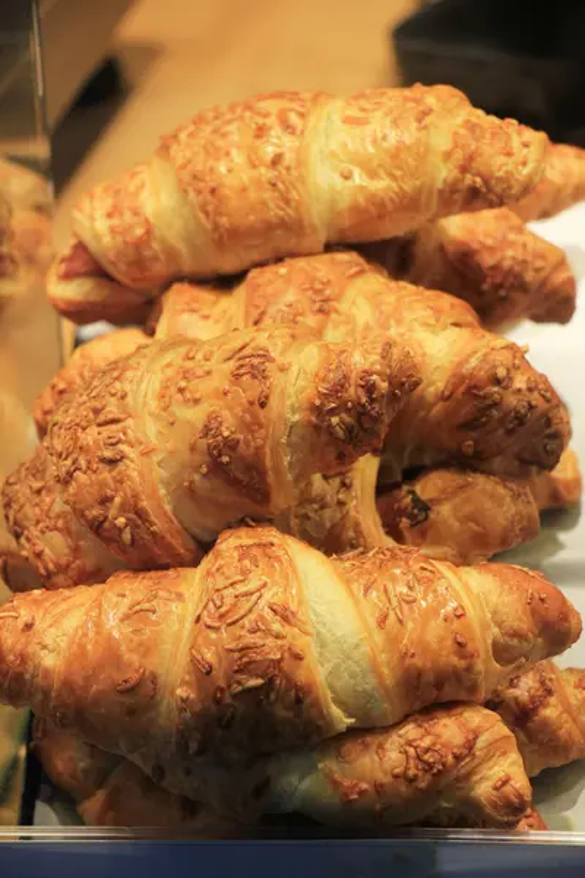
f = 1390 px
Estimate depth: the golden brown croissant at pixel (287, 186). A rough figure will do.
0.44 metres
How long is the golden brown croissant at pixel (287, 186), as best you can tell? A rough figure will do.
0.16 metres
